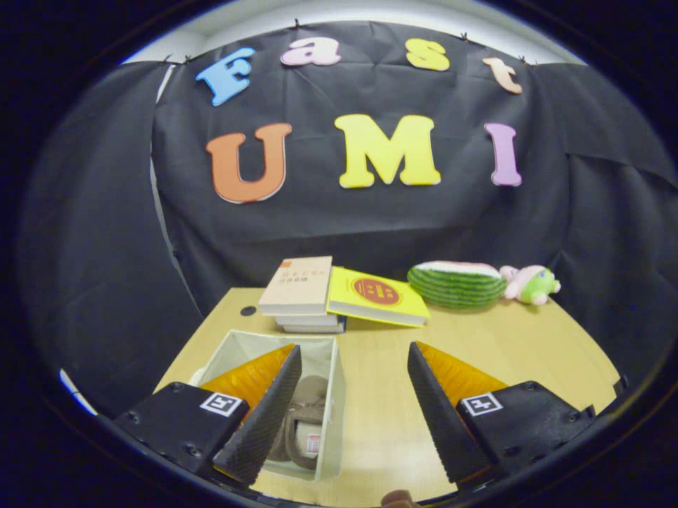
1. Estimate depth: the beige-covered book seen at <298, 285>.
24.7 in
2. 30 in: is the red round emblem seen at <377, 295> farther than that from the camera? True or false?
false
3. Find which of pixel <468, 218> and the green-striped watermelon-slice plush seen at <457, 283> lies farther from the camera.
pixel <468, 218>
